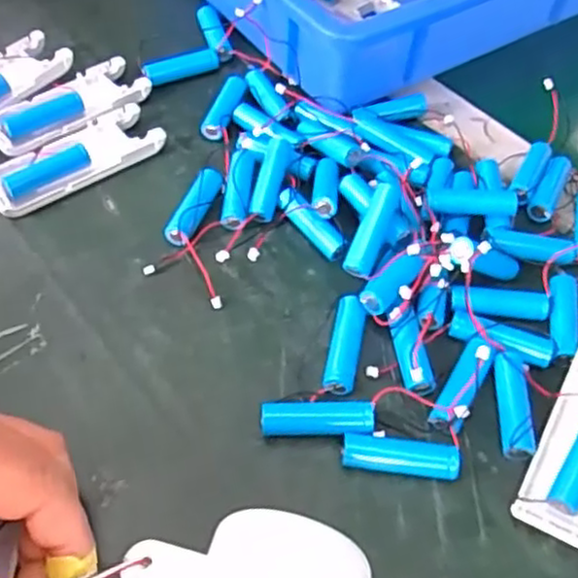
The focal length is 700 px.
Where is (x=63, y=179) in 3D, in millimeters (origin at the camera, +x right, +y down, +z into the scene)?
(-129, -63, 401)

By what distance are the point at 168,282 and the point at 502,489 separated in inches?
7.56

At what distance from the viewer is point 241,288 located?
1.225 feet

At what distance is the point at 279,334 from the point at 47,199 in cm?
15.7

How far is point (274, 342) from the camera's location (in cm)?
35.3

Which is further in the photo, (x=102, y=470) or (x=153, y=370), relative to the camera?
(x=153, y=370)

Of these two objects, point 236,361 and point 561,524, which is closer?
point 561,524

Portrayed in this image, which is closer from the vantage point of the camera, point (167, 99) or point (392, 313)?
point (392, 313)

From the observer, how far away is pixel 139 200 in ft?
1.327

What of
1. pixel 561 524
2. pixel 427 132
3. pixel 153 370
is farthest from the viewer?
pixel 427 132

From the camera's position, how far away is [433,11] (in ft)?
1.306

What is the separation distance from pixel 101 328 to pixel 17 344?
4.0 centimetres

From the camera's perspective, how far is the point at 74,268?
0.373m

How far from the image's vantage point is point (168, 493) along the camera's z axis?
1.015 ft

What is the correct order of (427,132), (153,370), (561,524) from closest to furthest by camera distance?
(561,524), (153,370), (427,132)

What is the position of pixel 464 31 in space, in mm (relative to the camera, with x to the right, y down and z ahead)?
(113, -166, 437)

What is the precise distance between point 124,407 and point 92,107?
0.208m

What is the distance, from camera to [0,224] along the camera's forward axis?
38.7cm

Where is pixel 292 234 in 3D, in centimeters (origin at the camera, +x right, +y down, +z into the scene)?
(0.2, -3.2, 39.9)

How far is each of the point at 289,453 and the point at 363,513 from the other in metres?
0.041

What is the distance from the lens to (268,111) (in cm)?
43.0

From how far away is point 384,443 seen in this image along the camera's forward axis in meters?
0.313
